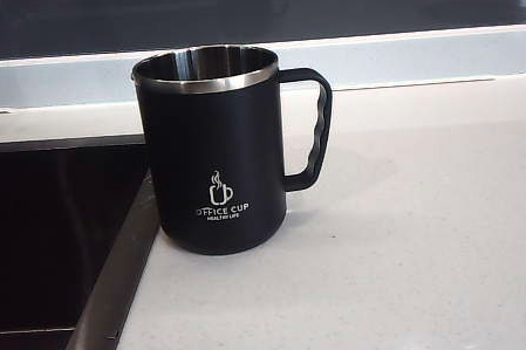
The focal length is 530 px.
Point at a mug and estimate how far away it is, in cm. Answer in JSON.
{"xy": [210, 149], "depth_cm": 28.9}
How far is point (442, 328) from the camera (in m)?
0.255
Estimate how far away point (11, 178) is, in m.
0.483
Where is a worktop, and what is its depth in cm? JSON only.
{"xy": [451, 242], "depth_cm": 32.0}
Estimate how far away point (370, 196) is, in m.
0.380
